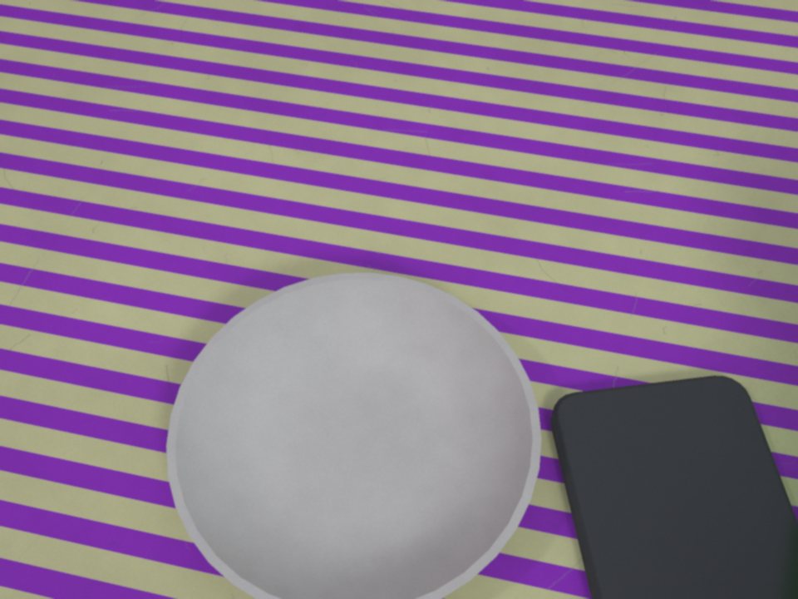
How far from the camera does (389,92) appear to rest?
0.413 meters

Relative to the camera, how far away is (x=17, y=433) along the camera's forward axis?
0.322 meters

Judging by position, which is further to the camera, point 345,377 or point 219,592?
point 345,377

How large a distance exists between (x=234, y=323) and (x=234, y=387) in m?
0.023

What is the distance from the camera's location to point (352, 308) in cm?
33.0

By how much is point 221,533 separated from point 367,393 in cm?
7.4

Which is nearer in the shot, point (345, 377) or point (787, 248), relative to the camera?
point (345, 377)

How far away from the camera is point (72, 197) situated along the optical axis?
1.252 feet

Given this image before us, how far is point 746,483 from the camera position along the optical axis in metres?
0.299

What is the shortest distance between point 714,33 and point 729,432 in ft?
0.727

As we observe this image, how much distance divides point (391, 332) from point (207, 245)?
93mm

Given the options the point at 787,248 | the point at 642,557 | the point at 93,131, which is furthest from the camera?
the point at 93,131

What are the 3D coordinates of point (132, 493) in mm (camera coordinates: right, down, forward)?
(-95, 69, 309)

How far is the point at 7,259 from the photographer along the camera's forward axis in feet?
1.196

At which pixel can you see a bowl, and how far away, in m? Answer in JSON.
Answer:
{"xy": [353, 443], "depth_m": 0.313}

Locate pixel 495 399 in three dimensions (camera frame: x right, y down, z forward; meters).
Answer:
(0.034, 0.036, 0.311)

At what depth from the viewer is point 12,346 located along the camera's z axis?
0.342 m

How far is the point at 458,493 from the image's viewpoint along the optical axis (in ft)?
0.987
